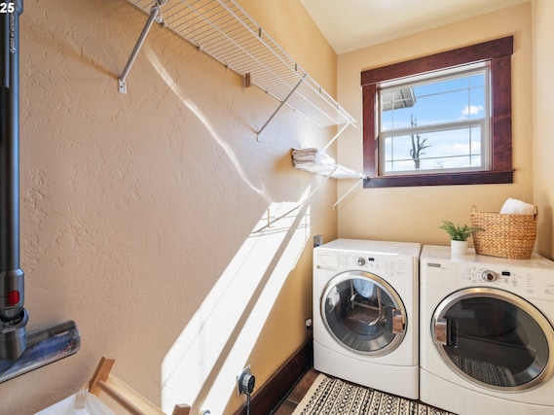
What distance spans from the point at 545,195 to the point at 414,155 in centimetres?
93

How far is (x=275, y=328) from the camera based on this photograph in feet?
5.45

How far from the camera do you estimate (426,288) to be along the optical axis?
1.61m

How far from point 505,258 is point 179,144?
1.93 meters

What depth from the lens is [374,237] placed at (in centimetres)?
246

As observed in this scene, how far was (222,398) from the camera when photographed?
1244 mm

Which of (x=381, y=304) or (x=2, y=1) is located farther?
(x=381, y=304)

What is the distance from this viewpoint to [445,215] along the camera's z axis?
2196 millimetres

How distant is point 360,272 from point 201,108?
135cm

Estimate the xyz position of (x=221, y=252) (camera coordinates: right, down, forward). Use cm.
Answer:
(-25, 20, 124)

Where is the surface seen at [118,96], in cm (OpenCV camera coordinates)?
(-49, -34, 85)

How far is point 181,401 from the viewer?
107 cm

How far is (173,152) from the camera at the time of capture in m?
1.02

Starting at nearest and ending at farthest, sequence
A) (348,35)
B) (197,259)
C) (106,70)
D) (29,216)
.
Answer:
(29,216), (106,70), (197,259), (348,35)

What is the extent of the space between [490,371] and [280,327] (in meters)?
1.18

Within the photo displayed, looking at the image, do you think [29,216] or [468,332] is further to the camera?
[468,332]

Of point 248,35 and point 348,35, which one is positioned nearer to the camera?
point 248,35

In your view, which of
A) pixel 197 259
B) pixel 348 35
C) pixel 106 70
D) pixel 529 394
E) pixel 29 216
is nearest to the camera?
pixel 29 216

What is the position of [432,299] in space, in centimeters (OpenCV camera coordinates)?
(92, 55, 159)

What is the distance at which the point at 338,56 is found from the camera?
263 cm

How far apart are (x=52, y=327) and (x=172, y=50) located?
0.96 meters

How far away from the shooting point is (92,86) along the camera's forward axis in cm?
78

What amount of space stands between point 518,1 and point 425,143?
113 centimetres
